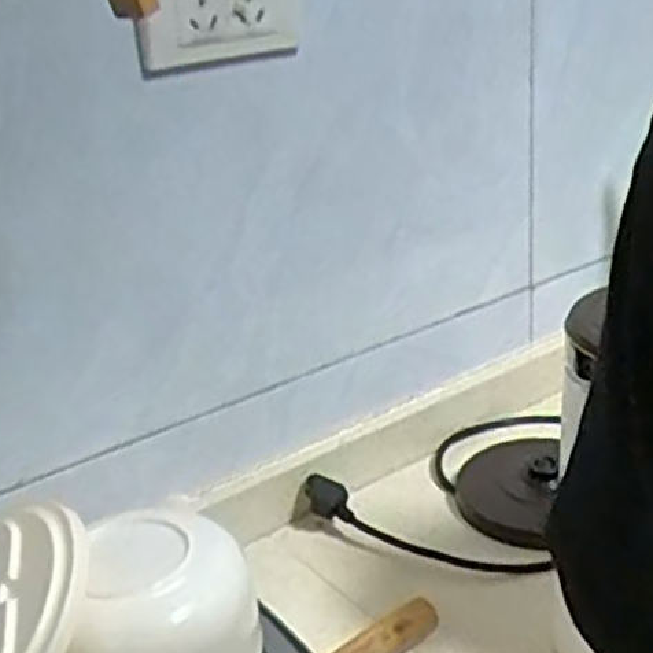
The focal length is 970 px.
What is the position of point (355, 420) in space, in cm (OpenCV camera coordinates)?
(2.4, 7.8, 79.7)

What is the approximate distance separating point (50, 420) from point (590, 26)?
570mm

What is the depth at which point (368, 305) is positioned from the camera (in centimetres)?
78.1

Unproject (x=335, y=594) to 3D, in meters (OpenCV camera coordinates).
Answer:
(0.006, 0.188, 0.677)

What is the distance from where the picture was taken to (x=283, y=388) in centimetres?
73.9

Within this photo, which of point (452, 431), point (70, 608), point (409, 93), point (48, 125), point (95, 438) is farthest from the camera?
point (452, 431)

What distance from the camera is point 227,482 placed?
72.0cm

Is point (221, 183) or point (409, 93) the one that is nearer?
point (221, 183)

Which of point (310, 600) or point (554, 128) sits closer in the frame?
point (310, 600)

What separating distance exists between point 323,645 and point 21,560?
0.203 meters

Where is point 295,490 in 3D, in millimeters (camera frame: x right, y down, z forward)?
(-24, 129, 763)

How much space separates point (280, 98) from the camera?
68.0 cm

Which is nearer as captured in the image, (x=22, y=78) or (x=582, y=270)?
(x=22, y=78)

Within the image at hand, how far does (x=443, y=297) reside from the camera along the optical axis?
2.736 feet

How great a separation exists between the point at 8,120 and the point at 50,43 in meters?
0.051

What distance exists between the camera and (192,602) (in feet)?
1.879

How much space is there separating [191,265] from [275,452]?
16.4 centimetres

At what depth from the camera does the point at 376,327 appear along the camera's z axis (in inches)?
31.17

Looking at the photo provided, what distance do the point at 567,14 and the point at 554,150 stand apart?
0.381 feet

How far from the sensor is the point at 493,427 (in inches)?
33.85

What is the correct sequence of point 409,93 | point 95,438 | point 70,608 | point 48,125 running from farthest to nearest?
point 409,93 > point 95,438 > point 48,125 > point 70,608

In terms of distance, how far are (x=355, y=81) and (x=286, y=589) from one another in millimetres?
373

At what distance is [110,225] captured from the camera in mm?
635
